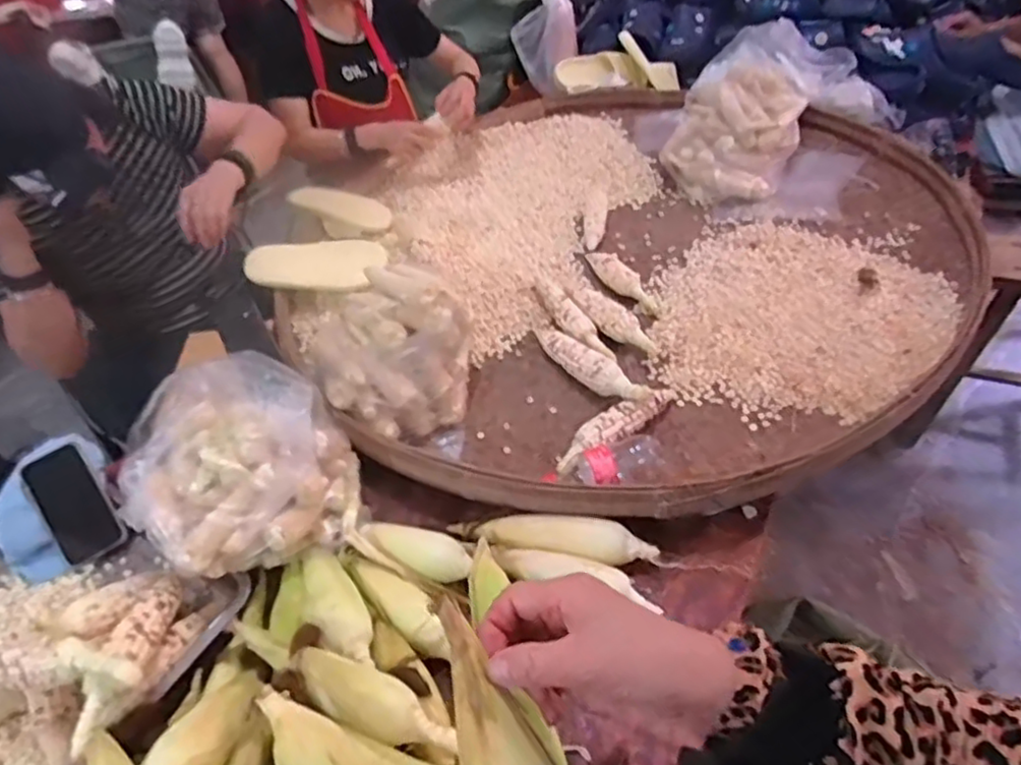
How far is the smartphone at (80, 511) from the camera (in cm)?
91.5
